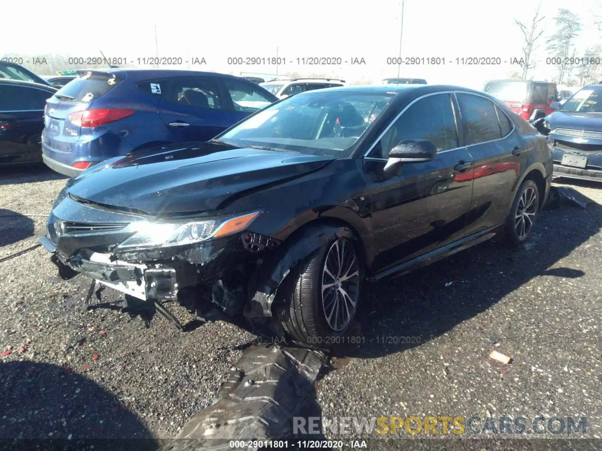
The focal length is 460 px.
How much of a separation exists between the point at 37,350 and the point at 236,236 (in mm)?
1561

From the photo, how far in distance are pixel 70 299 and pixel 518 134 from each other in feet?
14.2

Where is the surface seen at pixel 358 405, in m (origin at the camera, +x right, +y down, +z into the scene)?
(0.31, 0.96, 2.45)

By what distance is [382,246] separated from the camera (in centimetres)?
318

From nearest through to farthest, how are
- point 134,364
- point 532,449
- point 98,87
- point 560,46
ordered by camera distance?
point 532,449 → point 134,364 → point 98,87 → point 560,46

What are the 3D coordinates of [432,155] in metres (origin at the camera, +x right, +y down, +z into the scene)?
(0.86, -0.46, 3.02)

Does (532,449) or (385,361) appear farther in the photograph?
(385,361)

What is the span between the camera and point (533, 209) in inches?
196

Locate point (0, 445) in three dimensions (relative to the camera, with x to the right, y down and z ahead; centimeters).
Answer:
(-140, 103, 214)

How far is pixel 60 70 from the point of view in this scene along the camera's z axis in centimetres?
3322

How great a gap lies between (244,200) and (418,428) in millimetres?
1469

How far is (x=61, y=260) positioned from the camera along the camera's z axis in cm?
281

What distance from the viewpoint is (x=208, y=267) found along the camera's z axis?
229cm

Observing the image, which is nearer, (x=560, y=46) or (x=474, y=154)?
(x=474, y=154)

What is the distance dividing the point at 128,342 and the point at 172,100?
12.1 ft

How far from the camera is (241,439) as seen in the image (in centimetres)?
210

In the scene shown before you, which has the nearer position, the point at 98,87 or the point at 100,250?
the point at 100,250

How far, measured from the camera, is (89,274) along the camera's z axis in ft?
8.45

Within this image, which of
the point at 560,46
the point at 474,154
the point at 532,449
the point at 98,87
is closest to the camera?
the point at 532,449

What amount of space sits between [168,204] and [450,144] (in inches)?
95.2

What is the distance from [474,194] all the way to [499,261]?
0.92m

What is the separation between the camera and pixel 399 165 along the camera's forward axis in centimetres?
305

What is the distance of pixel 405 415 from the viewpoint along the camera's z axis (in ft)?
7.89
